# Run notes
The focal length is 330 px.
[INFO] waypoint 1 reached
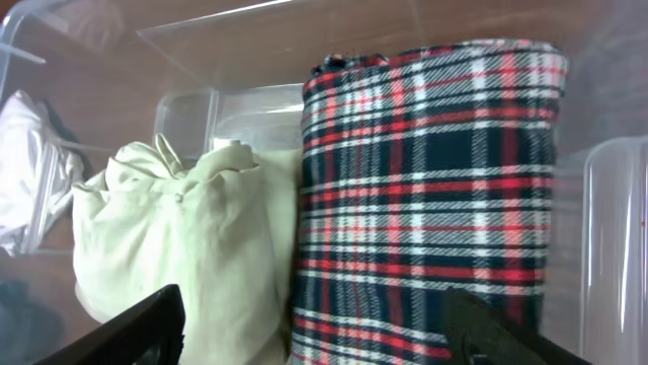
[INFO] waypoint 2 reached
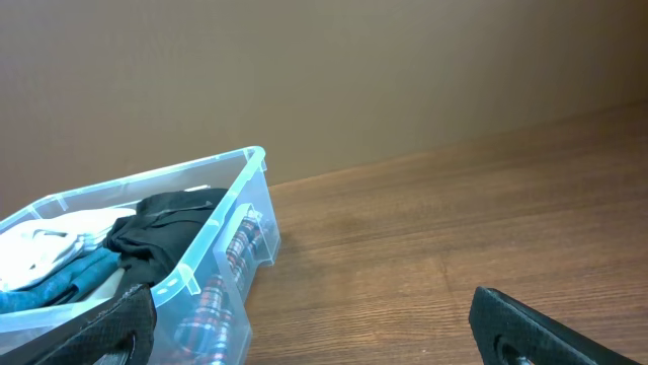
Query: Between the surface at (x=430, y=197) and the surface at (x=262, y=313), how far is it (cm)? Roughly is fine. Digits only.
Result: 27
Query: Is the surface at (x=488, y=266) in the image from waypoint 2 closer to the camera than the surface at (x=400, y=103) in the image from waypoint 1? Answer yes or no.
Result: no
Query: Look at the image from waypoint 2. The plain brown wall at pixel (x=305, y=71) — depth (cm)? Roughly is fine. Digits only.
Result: 54
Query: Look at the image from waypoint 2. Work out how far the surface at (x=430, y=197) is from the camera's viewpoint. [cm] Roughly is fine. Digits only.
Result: 47
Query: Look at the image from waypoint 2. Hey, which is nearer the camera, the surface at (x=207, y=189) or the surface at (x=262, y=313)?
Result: surface at (x=262, y=313)
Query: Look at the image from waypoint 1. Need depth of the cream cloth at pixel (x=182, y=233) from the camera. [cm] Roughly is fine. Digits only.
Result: 18
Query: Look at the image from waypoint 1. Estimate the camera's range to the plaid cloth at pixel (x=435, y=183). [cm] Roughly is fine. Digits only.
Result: 16
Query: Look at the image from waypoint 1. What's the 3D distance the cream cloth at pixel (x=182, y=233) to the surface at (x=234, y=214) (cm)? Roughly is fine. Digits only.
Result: 3
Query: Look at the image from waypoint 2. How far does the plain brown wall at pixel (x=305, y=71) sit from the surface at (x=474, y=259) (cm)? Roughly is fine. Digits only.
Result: 38
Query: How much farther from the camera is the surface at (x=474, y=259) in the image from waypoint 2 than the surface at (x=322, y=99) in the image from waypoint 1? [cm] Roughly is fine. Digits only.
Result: 14
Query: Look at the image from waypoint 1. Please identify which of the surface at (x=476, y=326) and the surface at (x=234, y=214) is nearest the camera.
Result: surface at (x=476, y=326)
